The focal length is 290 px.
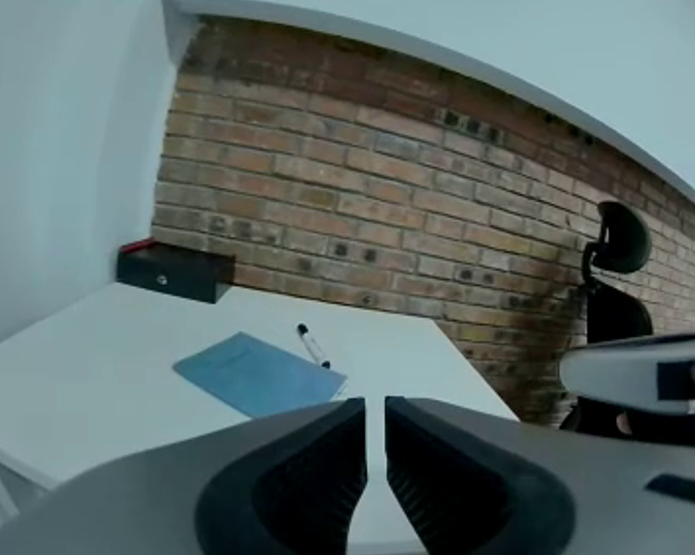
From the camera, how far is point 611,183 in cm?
79.0

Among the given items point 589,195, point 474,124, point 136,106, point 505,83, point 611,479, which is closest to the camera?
point 611,479

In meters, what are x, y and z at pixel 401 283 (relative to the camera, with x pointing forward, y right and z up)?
(0.804, 0.148, -0.017)

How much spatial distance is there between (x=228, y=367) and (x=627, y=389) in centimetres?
45.1

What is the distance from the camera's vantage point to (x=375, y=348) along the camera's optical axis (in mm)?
599

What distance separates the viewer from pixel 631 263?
517mm

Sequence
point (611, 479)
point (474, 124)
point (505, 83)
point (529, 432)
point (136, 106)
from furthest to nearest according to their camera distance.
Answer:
point (474, 124), point (505, 83), point (136, 106), point (529, 432), point (611, 479)

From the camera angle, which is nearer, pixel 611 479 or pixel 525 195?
pixel 611 479

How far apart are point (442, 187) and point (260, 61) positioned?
579 mm

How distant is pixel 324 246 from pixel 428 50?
0.54m

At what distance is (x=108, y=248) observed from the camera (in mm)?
568

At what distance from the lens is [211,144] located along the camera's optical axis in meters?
0.67

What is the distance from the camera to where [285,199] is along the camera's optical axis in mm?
721

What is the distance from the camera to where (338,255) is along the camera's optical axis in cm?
76.9

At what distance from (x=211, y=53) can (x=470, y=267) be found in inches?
36.02

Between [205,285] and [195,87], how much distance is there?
50.2 cm

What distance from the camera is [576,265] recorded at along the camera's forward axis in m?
0.85

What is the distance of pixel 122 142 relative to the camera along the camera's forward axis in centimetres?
52.4

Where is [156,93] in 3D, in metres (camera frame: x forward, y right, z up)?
(0.570, -0.464, 0.429)

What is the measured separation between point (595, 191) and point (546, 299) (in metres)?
0.42

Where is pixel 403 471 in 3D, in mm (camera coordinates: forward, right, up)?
(94, 19, -69)

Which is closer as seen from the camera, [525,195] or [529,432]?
[529,432]
